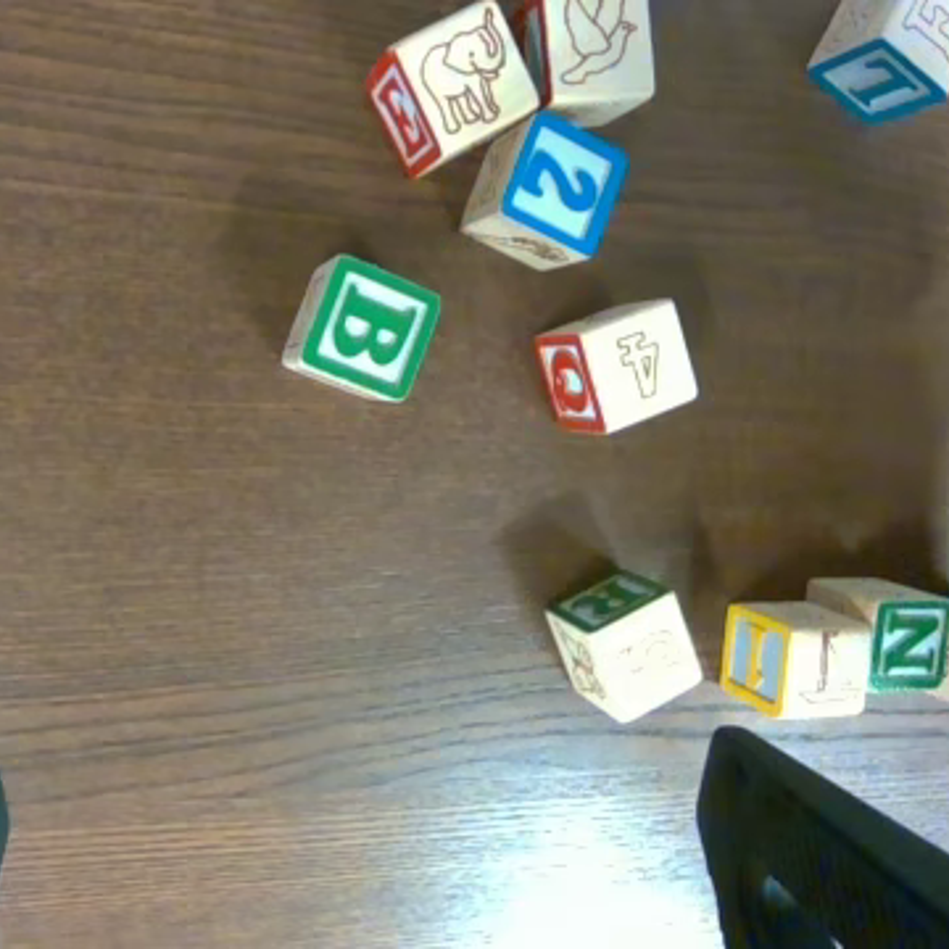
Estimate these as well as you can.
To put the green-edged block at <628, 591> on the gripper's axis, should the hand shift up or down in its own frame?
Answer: Move down.
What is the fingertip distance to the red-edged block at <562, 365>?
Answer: I estimate 17.5 cm.
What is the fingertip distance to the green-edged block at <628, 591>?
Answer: I estimate 18.4 cm.
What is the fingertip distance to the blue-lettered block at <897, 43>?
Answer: I estimate 26.7 cm.
